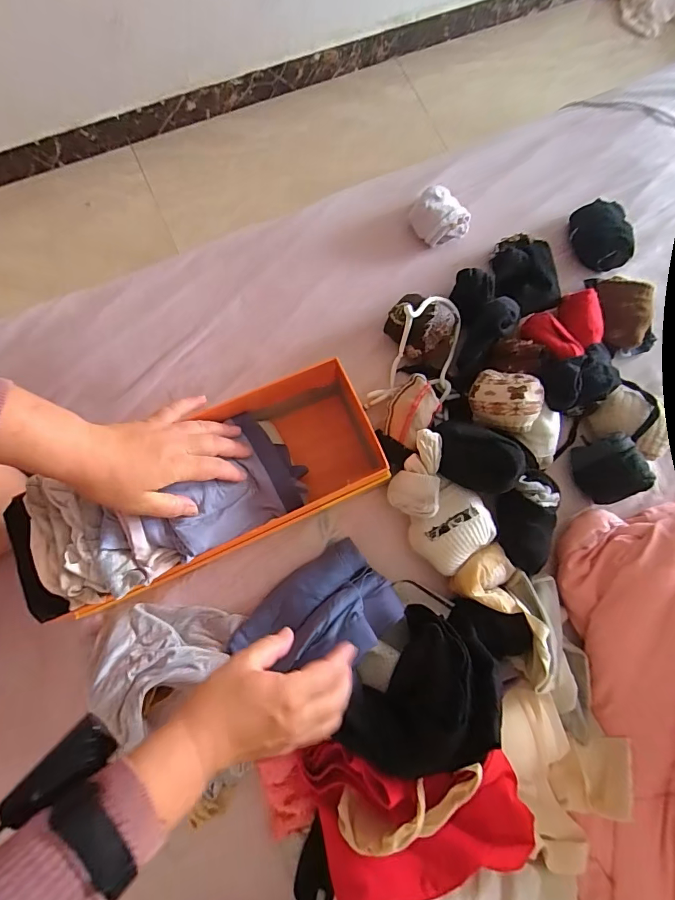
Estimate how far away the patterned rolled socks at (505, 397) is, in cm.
48.4
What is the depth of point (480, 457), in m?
0.440
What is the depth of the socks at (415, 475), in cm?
47.3
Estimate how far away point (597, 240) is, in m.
0.547
